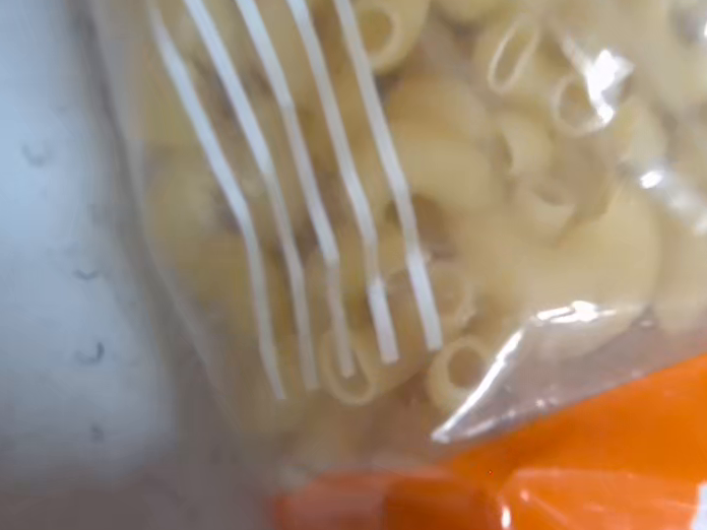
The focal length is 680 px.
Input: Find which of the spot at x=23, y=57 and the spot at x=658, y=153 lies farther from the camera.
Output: the spot at x=23, y=57
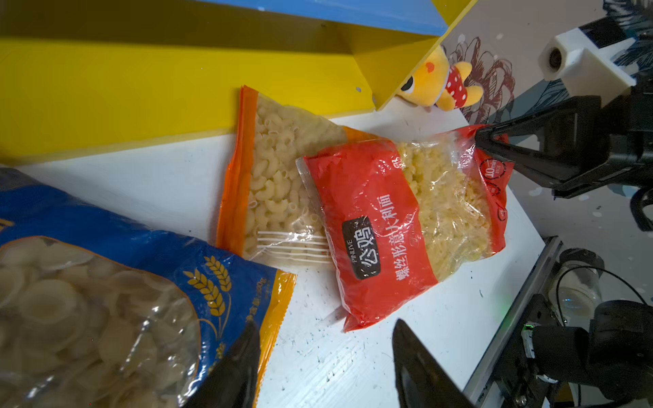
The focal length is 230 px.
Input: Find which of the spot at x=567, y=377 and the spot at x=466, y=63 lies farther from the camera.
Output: the spot at x=466, y=63
